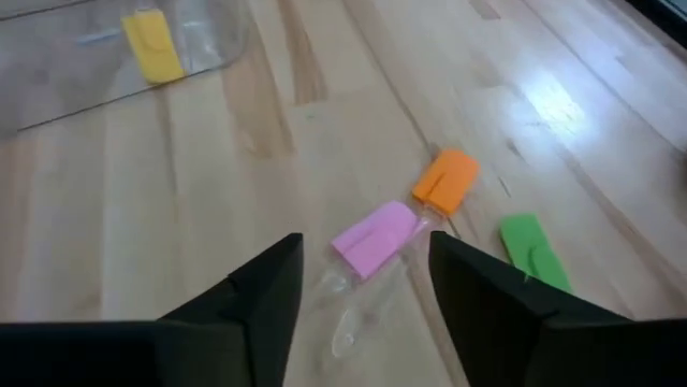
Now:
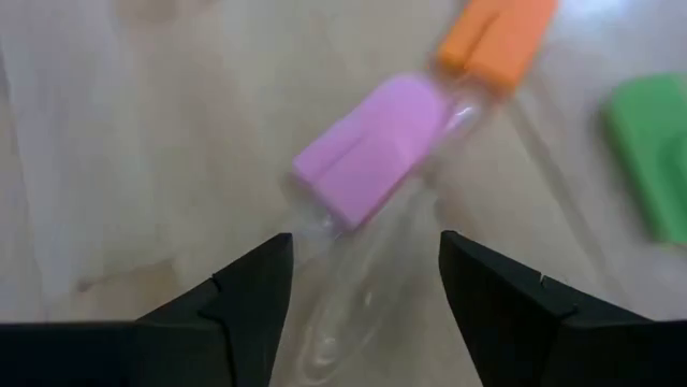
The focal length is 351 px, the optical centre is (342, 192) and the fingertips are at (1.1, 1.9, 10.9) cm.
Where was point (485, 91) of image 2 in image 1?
[436, 214]
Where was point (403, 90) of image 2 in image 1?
[394, 209]
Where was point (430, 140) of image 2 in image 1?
[407, 237]
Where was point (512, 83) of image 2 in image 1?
[448, 212]
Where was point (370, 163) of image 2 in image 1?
[374, 246]
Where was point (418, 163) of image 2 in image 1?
[399, 249]
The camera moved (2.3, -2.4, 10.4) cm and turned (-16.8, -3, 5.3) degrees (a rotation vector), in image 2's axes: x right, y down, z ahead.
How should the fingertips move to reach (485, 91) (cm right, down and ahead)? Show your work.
Match in image 1: (436, 214)
Lens distortion: small
Without the rotation = (436, 214) rotated by (16.8, 3, -5.3) degrees = (456, 99)
Disparity in x = 456 - 485 = -29 px
Pixels from centre = 456 - 342 = 114 px
Depth = (focal length * move right - pixels from centre * move ahead) / disparity = (351 * 2.3 - 114 * 10.4) / (-29) = (807.3 - 1185.6) / (-29) = -378.3 / (-29) = 13.0 cm
Right of the camera = (x - centre x) * depth / focal length = (485 - 342) * 13.0 / 351 = 5.3 cm
Down from the camera = (y - centre y) * depth / focal length = (91 - 192) * 13.0 / 351 = -3.7 cm
Offset = (right, down, depth) - fingertips = (5.3, -3.7, 13.0) - (1.1, 1.9, 10.9) = (4.2, -5.6, 2.1) cm
Would the fingertips close on that exact spot? no
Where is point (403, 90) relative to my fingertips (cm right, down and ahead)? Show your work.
Match in image 1: (394, 209)
Lens distortion: small
Without the rotation = (394, 209) rotated by (16.8, 3, -5.3) degrees = (412, 98)
Disparity in x = 412 - 403 = 9 px, too small to triangulate
Depth by eye ≈ 12.9 cm
Right of the camera = (x - centre x) * depth / focal length = (403 - 342) * 12.9 / 351 = 2.2 cm
Down from the camera = (y - centre y) * depth / focal length = (90 - 192) * 12.9 / 351 = -3.7 cm
Offset = (right, down, depth) - fingertips = (2.2, -3.7, 12.9) - (1.1, 1.9, 10.9) = (1.1, -5.6, 2.0) cm
Would the fingertips close on that exact spot? no
